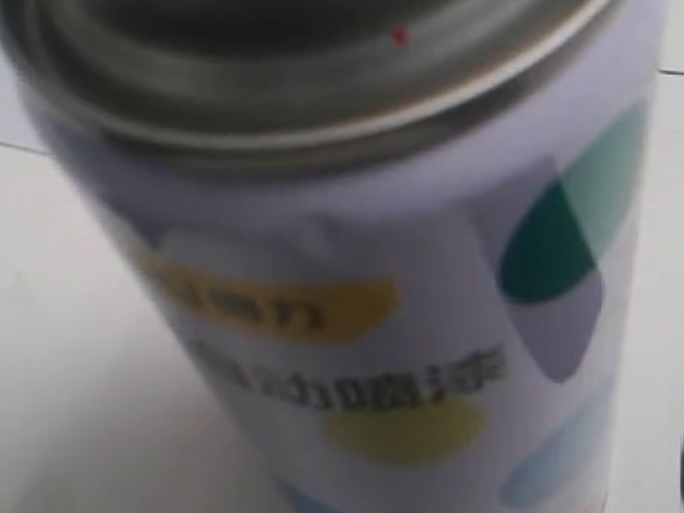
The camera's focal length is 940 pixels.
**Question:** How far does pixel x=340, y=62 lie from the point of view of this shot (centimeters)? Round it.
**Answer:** 7 cm

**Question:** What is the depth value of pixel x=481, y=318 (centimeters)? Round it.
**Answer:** 9 cm

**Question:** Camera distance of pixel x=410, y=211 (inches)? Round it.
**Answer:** 3 in

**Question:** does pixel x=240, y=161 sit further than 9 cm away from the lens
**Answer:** no

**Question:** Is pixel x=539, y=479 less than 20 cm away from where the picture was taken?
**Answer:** yes

